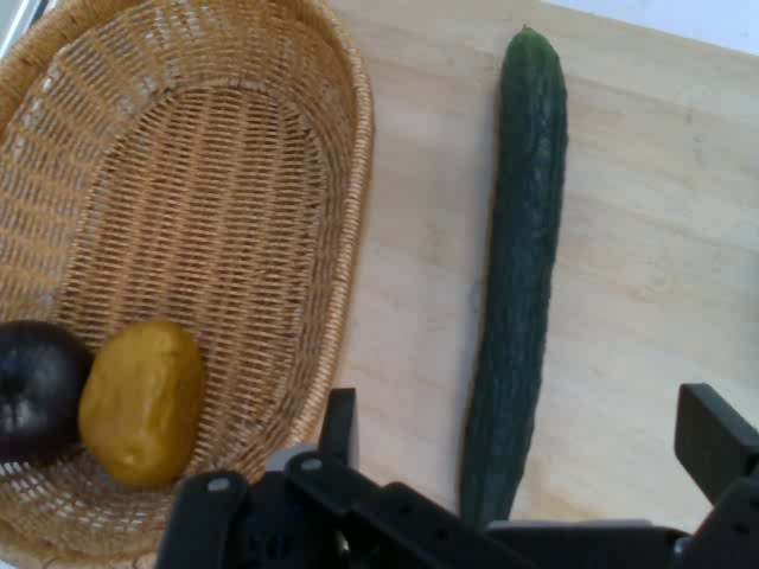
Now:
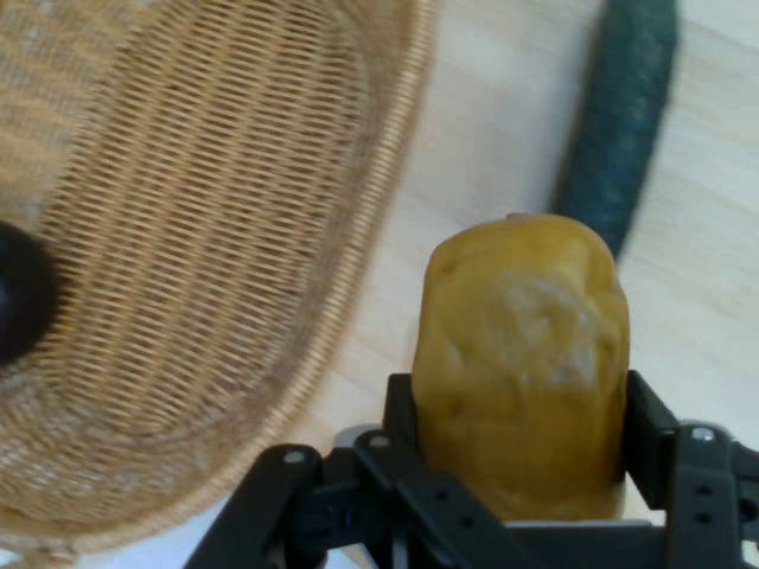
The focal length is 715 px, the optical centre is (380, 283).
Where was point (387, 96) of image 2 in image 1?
[344, 163]
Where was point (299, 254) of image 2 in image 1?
[289, 302]
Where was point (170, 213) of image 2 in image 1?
[172, 285]
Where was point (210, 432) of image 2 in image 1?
[235, 464]
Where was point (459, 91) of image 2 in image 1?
[401, 153]
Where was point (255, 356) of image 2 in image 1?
[265, 393]
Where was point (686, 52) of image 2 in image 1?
[573, 101]
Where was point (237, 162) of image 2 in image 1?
[225, 234]
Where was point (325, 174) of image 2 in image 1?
[302, 234]
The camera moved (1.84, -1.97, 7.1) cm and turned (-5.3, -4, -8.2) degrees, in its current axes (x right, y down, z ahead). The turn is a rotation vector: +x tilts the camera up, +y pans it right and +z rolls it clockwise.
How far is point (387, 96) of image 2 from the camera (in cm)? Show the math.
In image 1: (344, 163)
Lens distortion: small
Without the rotation = (344, 163) rotated by (5.3, 4, 8.2) degrees = (416, 94)
Shift in x = 416 - 387 = 29 px
Pixels from centre = 416 - 380 = 36 px
Depth = (focal length * move right - pixels from centre * move ahead) / shift = (715 * 1.84 - 36 * 7.1) / 29 = (1315.6 - 255.6) / 29 = 1060 / 29 = 36.6 cm
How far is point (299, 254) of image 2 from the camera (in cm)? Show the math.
In image 1: (289, 302)
Lens distortion: small
Without the rotation = (289, 302) rotated by (5.3, 4, 8.2) degrees = (342, 226)
Shift in x = 342 - 299 = 43 px
Pixels from centre = 342 - 380 = -38 px
Depth = (focal length * move right - pixels from centre * move ahead) / shift = (715 * 1.84 - (-38) * 7.1) / 43 = (1315.6 - (-269.8)) / 43 = 1585.4 / 43 = 36.9 cm
